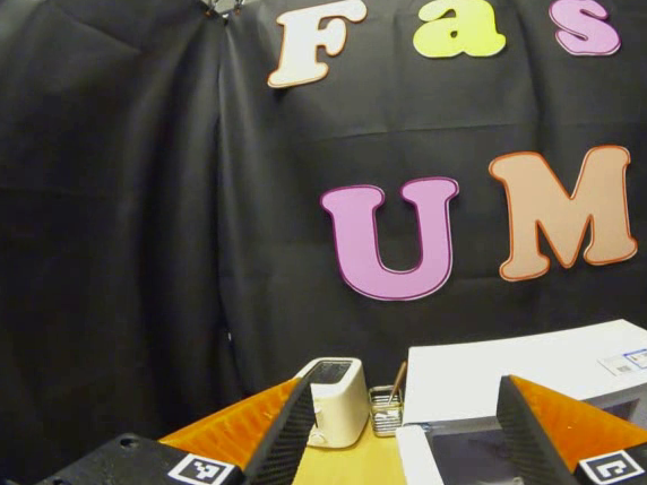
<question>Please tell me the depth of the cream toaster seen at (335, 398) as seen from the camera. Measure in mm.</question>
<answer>573 millimeters.</answer>
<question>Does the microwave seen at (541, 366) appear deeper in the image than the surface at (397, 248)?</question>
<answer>No.</answer>
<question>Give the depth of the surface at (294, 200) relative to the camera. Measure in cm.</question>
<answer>85.9 centimeters.</answer>
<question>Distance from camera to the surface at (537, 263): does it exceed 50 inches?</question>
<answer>No.</answer>
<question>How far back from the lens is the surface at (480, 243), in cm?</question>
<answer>71.7 centimeters.</answer>
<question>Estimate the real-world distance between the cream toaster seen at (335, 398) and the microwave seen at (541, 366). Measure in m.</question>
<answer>0.343 meters.</answer>
